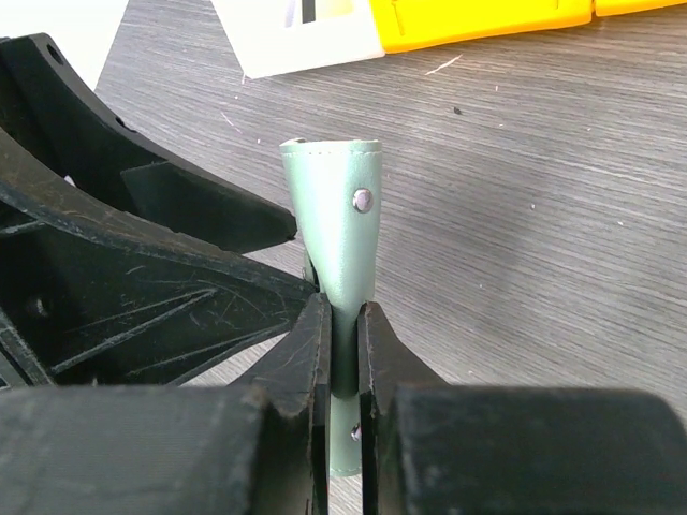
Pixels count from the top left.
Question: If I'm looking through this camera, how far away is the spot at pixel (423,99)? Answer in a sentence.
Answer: The spot at pixel (423,99) appears at a camera distance of 30.4 cm.

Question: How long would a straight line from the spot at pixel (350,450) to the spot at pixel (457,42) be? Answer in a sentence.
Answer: The direct distance between the spot at pixel (350,450) and the spot at pixel (457,42) works out to 26.3 cm.

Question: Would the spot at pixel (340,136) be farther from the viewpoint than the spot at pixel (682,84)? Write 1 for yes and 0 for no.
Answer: 1

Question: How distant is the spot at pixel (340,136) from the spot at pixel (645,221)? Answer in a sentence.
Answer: The segment joining the spot at pixel (645,221) and the spot at pixel (340,136) has a length of 20.1 cm.

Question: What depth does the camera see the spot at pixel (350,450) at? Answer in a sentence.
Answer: As far as I can tell, the spot at pixel (350,450) is 13.7 cm from the camera.

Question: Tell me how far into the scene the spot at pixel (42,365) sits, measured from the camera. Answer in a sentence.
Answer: In camera coordinates, the spot at pixel (42,365) has a depth of 12.5 cm.

